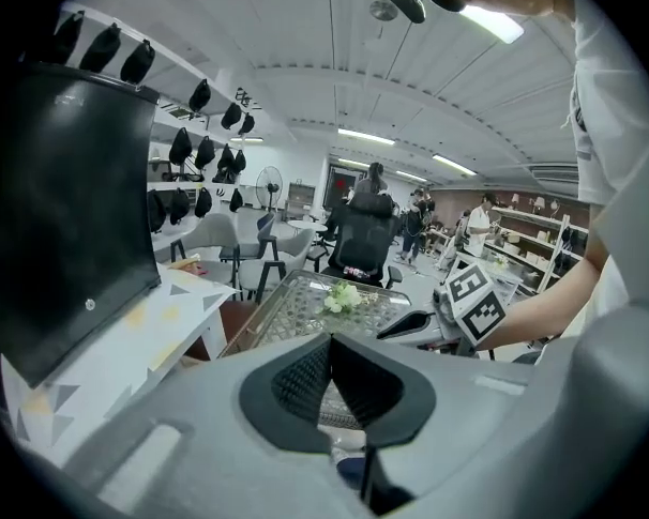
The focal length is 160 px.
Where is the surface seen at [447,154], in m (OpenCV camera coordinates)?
(3.229, -2.776, 3.168)

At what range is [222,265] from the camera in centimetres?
113.7

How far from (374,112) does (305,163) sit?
8.187 feet

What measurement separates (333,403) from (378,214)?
122.0cm

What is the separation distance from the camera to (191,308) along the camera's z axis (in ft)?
1.034

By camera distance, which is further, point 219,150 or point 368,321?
point 219,150

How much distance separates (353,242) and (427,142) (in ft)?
12.718

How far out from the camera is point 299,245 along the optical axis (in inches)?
49.30

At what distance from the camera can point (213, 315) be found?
0.370 m

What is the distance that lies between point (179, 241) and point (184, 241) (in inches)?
2.66

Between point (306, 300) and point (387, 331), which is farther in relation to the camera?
point (306, 300)

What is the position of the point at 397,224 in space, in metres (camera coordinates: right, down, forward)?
(0.597, -0.288, 1.229)

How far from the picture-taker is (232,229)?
1195 mm

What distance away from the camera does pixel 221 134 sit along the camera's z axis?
1349 millimetres

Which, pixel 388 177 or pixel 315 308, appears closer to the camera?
pixel 315 308

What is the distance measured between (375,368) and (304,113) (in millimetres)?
4531

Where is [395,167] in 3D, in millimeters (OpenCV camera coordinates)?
(2315, -3015, 4577)

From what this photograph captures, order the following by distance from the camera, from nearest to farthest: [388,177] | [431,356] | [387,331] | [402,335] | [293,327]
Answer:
[431,356] → [402,335] → [387,331] → [293,327] → [388,177]

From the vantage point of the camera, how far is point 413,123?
2.396m

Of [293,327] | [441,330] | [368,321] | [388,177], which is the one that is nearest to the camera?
[441,330]

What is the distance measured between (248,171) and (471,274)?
5.730 m

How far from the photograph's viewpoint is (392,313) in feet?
2.122

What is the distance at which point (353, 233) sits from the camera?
1.333 m
